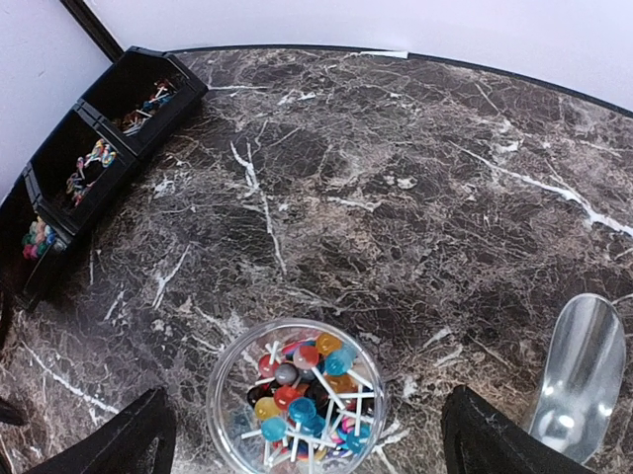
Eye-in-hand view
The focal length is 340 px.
1. side-to-side offset of the metal scoop from fingertips
Reply in plain English.
It comes to 17.2cm right.
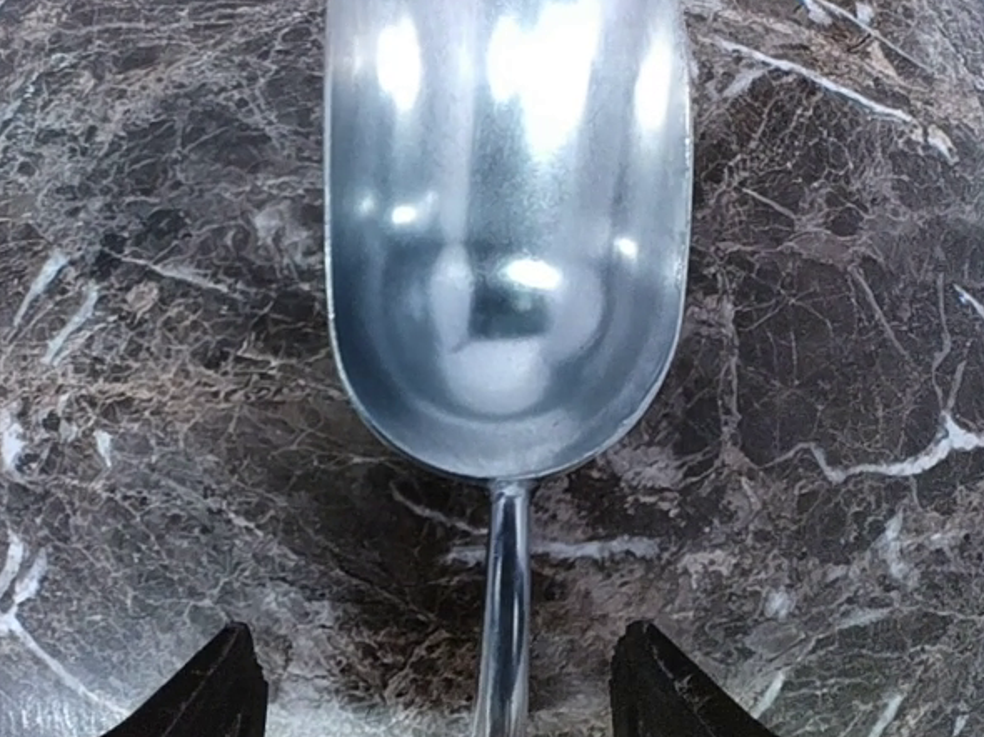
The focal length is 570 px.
2. side-to-side offset of the shiny metal scoop from fingertips
Reply in plain English.
It comes to 0.2cm right.
